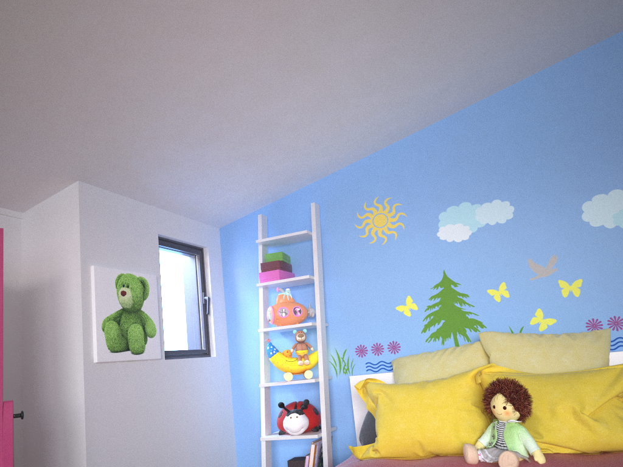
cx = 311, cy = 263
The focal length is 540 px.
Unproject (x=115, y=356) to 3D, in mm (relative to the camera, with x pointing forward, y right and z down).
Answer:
(2503, -912, 435)

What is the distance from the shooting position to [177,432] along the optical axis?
2.85 metres

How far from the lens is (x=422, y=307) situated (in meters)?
3.02

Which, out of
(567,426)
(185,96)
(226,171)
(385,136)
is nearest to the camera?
(567,426)

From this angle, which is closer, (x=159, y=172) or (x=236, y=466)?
(x=159, y=172)

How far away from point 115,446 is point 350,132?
1.94 meters

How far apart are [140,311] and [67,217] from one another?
1.88 feet

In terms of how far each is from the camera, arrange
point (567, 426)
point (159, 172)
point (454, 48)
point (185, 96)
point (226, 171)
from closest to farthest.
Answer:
point (567, 426), point (185, 96), point (454, 48), point (159, 172), point (226, 171)

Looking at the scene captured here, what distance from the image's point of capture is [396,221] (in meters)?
3.14

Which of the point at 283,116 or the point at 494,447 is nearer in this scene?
the point at 494,447

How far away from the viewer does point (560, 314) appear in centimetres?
275

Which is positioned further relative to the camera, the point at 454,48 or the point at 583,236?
the point at 583,236

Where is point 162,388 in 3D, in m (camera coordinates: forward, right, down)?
(2.80, -0.78, 0.65)

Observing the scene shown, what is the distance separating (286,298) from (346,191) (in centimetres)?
75

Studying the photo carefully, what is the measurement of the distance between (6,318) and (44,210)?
0.53 m

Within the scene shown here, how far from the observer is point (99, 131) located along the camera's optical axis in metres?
2.19

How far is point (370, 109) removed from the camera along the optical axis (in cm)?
273

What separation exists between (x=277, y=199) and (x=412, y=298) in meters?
1.07

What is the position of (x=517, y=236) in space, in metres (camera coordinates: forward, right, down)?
(2.87, 1.10, -0.14)

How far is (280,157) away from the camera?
9.58 feet

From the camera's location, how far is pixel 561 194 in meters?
2.81

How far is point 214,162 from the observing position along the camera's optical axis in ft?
8.99

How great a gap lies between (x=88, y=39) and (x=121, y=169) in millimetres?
863
